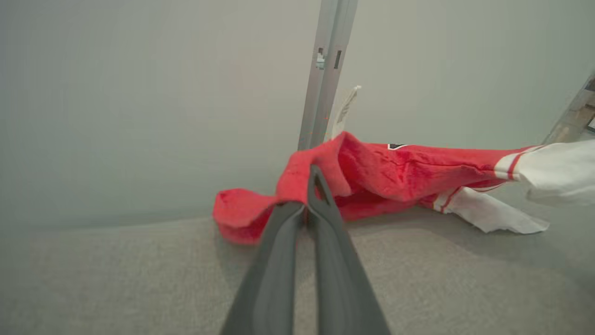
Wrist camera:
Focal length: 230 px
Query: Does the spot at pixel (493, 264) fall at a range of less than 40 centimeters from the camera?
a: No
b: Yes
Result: b: Yes
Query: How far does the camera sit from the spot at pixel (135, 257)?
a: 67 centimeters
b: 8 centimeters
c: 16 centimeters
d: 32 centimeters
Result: c: 16 centimeters
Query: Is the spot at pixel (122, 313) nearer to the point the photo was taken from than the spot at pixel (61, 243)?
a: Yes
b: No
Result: a: Yes
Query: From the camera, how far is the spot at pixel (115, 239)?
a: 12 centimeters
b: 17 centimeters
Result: b: 17 centimeters
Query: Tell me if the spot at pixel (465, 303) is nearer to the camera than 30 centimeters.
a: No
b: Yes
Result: b: Yes
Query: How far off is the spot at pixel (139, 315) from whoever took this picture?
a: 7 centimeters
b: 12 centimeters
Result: b: 12 centimeters
